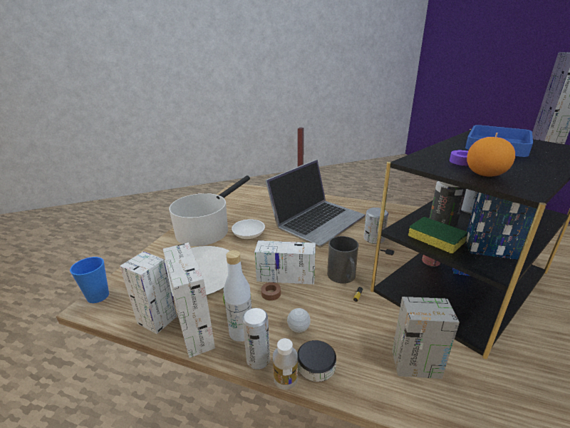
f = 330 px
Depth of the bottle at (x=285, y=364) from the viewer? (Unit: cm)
65.4
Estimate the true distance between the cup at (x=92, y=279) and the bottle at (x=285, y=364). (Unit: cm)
57.4
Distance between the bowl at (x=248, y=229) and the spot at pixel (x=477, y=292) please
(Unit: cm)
76.9
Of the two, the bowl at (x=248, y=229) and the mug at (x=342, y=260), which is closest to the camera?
mug
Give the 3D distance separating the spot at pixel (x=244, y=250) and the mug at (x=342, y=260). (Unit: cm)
36.3
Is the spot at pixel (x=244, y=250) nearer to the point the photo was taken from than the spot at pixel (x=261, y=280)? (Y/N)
N
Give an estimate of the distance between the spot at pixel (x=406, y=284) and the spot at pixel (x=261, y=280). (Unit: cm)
41.9
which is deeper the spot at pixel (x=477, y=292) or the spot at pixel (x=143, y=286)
spot at pixel (x=477, y=292)
